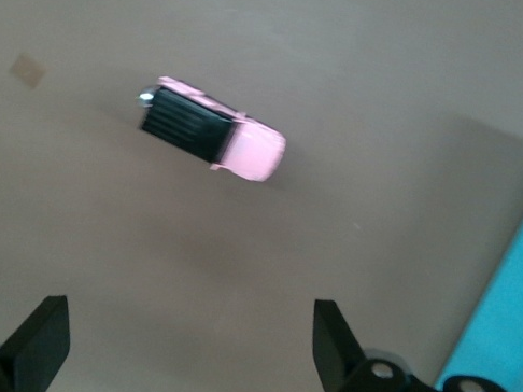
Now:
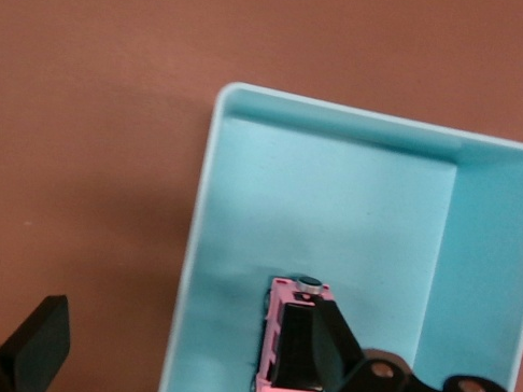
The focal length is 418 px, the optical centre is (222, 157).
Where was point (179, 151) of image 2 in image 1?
[509, 186]
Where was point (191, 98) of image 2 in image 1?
out of view
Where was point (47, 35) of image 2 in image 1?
[418, 63]
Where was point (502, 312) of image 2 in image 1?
out of view
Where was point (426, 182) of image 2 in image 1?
out of view
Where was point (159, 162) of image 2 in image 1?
[488, 193]
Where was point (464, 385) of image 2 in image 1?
on the gripper
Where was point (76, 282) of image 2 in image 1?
[388, 282]
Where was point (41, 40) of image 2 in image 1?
[411, 67]
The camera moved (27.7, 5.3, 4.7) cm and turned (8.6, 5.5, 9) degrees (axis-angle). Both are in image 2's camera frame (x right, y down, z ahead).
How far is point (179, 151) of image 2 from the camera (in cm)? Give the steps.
Match in image 1: (509, 186)
Lens distortion: small
Corrected for the turn = (509, 186) rotated by (-8.6, -5.5, -9) degrees = (463, 206)
Parallax in x = 463 - 179 = 284 px
Pixels from centre = 463 - 222 = 241 px
Depth = (focal length * move right - pixels from centre * move ahead) / parallax = (418 * 27.7 - 241 * 4.7) / 284 = (11578.6 - 1132.7) / 284 = 10445.9 / 284 = 36.8 cm
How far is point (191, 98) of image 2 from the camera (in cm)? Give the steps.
Match in image 1: out of view, so can't triangulate
Estimated depth ~ 36.2 cm
